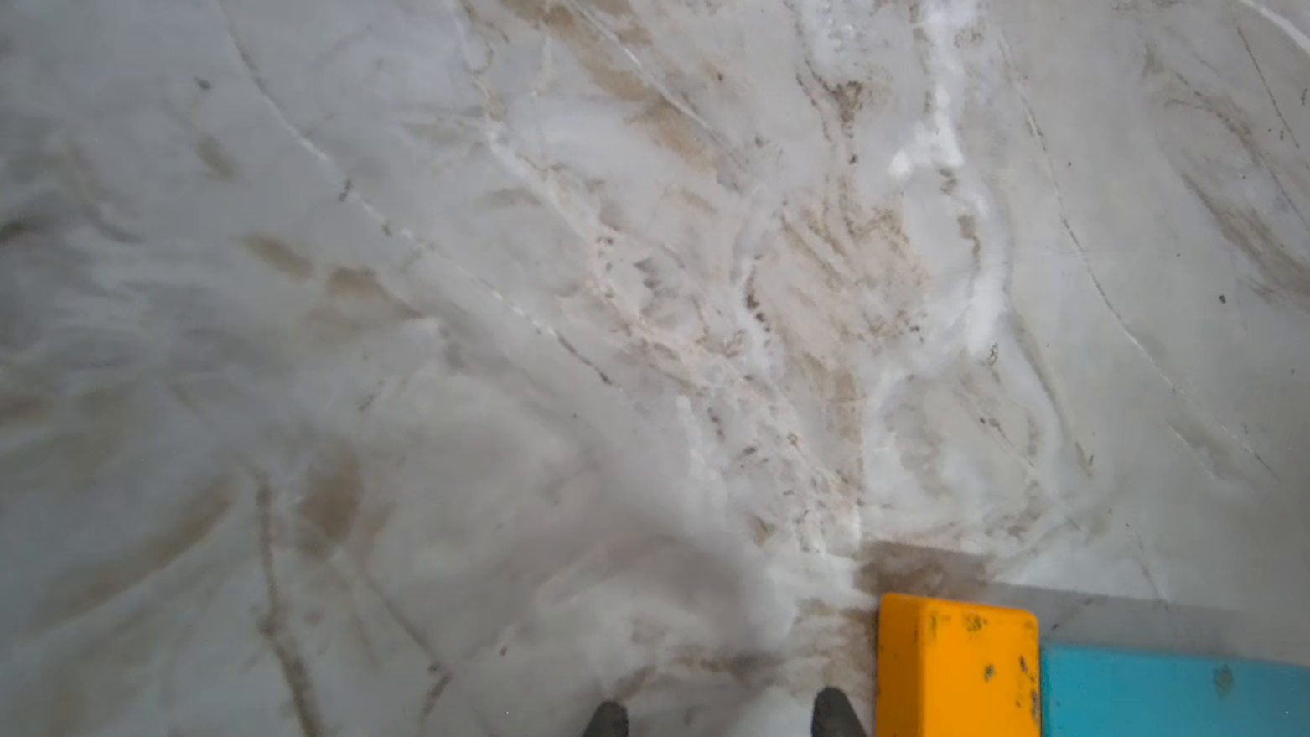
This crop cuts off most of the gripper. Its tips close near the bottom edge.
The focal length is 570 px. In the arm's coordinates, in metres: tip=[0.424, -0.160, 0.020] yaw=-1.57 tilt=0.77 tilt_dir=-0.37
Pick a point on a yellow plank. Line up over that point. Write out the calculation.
Yellow plank: at (959, 653)
Where the gripper would land: (686, 716)
Gap right in the picture: about 0.049 m
Gap up in the picture: about 0.009 m
Picture right, in the arm's axes = (cos(yaw), sin(yaw)) = (cos(-1.57), sin(-1.57)) = (0.001, -1.000)
Picture up, in the arm's axes = (-sin(yaw), cos(yaw)) = (1.000, 0.001)
Move = gap right * picture right + gap up * picture up = 0.049 * (0.001, -1.000) + 0.009 * (1.000, 0.001) = (0.009, -0.049) m
New position = tip + move = (0.424, -0.160) + (0.009, -0.049) = (0.433, -0.209) m
Length of the move = sqrt(0.009^2 + (-0.049)^2) = 0.050 m
Lined up before moving (within 0.02 m)? 0.050 >= 0.02, so no
